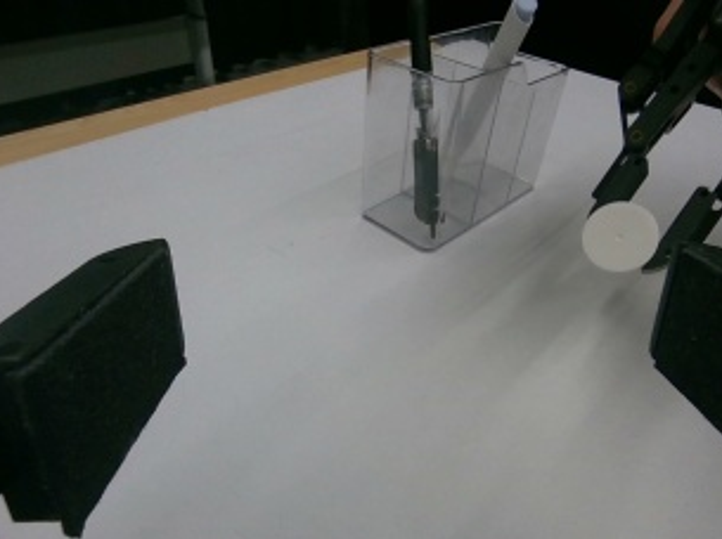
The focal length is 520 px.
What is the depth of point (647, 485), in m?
0.20
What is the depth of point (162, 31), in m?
1.66
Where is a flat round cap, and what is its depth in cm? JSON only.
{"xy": [621, 237], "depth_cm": 20.1}
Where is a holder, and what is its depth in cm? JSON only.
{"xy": [465, 131], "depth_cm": 26.5}
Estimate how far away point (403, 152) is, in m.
0.28
